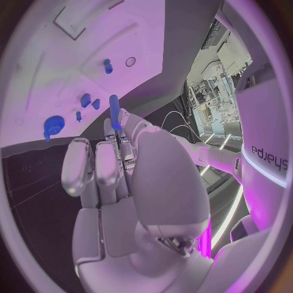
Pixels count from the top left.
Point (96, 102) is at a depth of 182 millimetres.
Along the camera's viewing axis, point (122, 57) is 117 millimetres out.
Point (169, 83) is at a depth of 315 millimetres.
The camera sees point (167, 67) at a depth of 207 millimetres.
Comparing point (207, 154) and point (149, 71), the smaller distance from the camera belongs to point (149, 71).
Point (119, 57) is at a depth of 113 millimetres.
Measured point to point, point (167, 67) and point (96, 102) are 227 millimetres apart.
